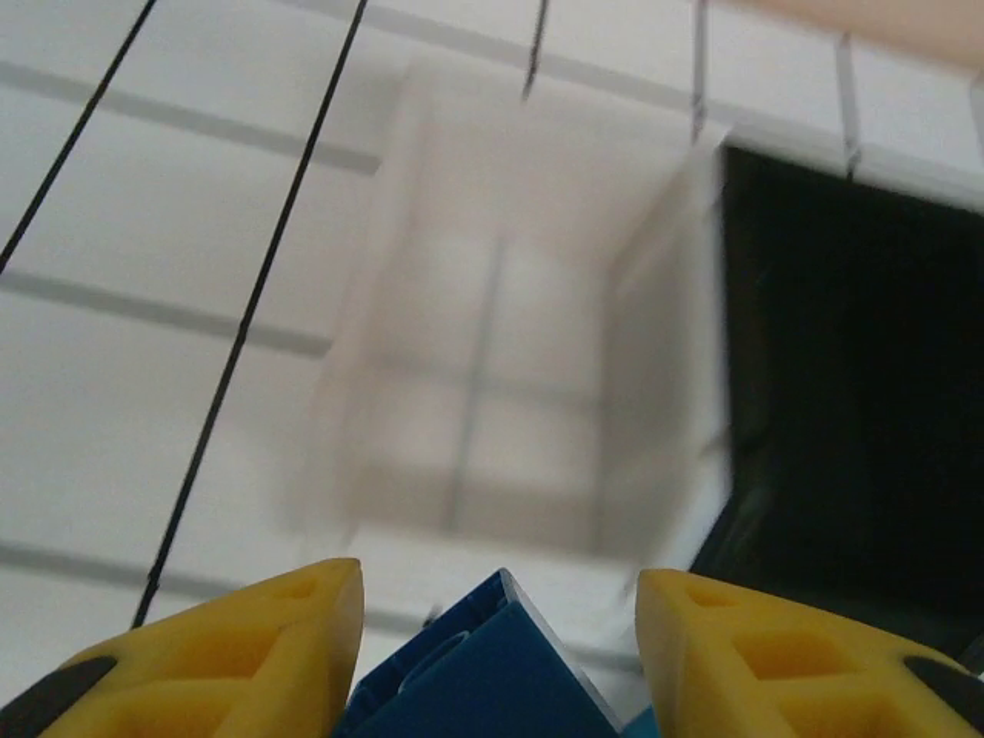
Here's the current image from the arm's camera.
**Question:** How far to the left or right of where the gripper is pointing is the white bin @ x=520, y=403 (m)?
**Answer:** Right by 0.011 metres.

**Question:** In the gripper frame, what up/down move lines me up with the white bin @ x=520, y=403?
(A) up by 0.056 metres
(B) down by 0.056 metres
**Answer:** (B) down by 0.056 metres

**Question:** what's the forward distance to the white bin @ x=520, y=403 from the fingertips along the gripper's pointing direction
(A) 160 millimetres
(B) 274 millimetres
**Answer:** (A) 160 millimetres

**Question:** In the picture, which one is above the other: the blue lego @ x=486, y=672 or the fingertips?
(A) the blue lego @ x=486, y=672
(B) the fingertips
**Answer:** (B) the fingertips

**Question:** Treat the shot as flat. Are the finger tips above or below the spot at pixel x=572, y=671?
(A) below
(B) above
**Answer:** (B) above

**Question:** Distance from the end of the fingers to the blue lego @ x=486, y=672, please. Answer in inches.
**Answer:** 0.4 inches.

